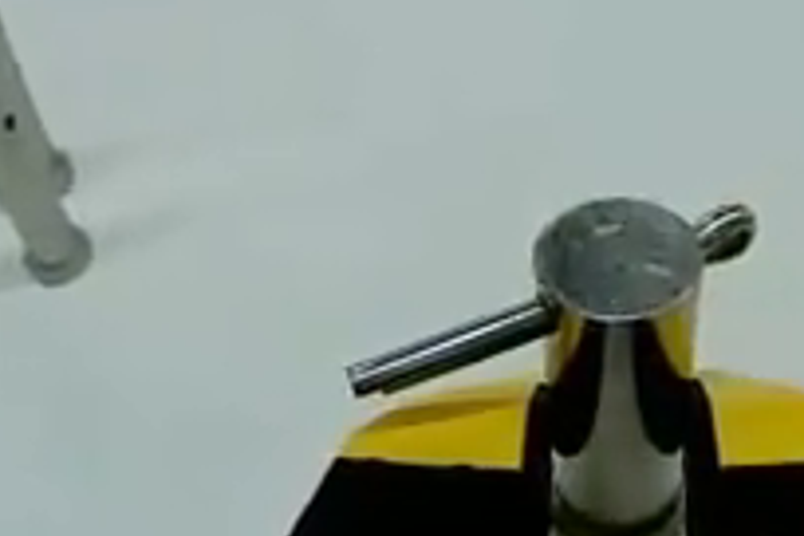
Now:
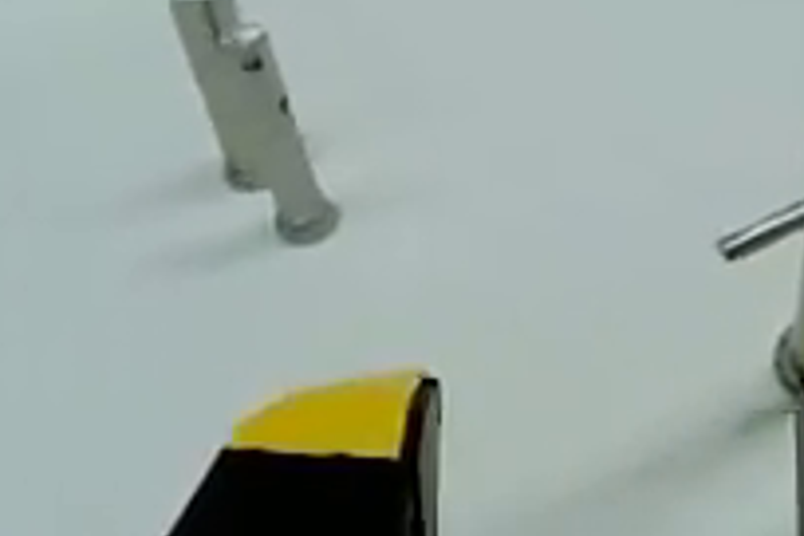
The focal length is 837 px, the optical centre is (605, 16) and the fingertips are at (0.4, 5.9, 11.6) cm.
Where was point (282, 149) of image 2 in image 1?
[20, 174]
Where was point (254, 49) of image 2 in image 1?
out of view
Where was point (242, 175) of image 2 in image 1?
[2, 199]
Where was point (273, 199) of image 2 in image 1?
[17, 233]
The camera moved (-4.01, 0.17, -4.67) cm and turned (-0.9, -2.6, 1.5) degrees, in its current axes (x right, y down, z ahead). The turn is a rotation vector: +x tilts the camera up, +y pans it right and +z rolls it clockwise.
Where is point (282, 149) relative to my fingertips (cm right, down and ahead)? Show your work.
Match in image 1: (20, 174)
Lens distortion: too large to triangulate
Depth ≈ 20.5 cm
Right of the camera ≈ -8.4 cm
Down from the camera ≈ 3.5 cm
From the fingertips = (right, down, depth) - fingertips = (-8.4, 3.5, 20.5) - (0.4, 5.9, 11.6) = (-8.8, -2.4, 8.9) cm
Is that point where the fingertips would close? no
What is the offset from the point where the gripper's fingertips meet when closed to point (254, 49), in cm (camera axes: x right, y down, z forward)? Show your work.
Match in image 1: out of view, so can't triangulate
Depth ≈ 19.0 cm
Right of the camera ≈ -8.5 cm
Down from the camera ≈ 0.8 cm
From the fingertips = (right, down, depth) - fingertips = (-8.5, 0.8, 19.0) - (0.4, 5.9, 11.6) = (-8.9, -5.1, 7.4) cm
Is that point where the fingertips would close? no
